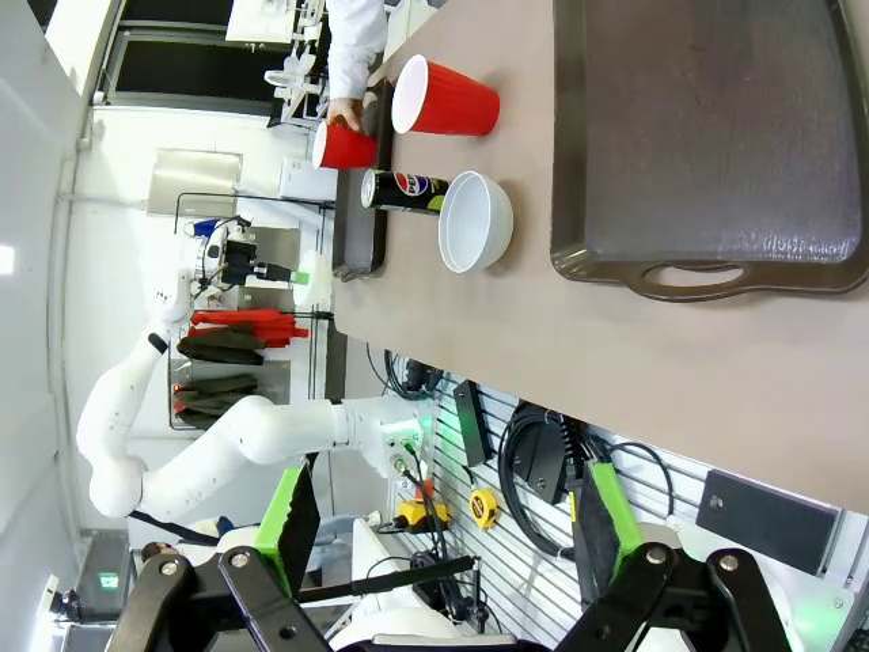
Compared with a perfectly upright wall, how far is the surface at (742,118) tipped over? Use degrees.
90
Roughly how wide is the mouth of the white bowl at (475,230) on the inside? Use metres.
0.11
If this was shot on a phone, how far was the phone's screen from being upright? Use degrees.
27
